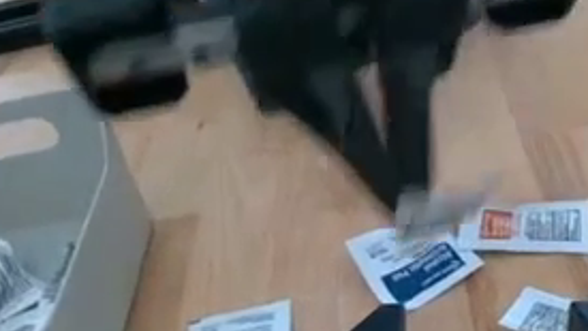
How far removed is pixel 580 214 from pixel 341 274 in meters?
0.120

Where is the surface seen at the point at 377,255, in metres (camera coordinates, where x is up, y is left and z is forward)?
(-0.044, -0.041, 0.335)

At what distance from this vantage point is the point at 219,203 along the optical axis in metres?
0.411

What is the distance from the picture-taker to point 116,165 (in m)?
0.371

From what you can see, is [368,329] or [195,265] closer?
[368,329]

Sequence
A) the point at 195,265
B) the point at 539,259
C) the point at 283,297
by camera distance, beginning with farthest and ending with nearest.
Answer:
1. the point at 195,265
2. the point at 283,297
3. the point at 539,259

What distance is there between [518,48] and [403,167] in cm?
28.7

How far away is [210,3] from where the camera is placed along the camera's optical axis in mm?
232

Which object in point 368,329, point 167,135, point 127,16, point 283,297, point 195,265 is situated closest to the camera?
point 368,329

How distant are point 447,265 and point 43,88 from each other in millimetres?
405

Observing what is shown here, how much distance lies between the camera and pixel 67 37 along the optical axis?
0.720 feet

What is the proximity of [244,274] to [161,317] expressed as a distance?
45mm

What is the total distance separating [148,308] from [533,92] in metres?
0.250

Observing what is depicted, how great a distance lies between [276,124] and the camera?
18.13 inches

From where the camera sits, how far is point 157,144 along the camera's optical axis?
0.483 metres

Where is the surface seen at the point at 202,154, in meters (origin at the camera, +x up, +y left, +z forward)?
(0.006, 0.056, 0.458)

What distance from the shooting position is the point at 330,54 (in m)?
0.218

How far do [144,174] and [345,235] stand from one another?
0.159m

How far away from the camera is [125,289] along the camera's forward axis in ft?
1.170

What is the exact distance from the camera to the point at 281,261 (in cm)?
35.8

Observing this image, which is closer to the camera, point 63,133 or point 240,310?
point 240,310

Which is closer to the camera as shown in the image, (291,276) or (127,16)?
(127,16)

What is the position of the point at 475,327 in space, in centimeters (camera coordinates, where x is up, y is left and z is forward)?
(-7.0, -7.8, 28.6)
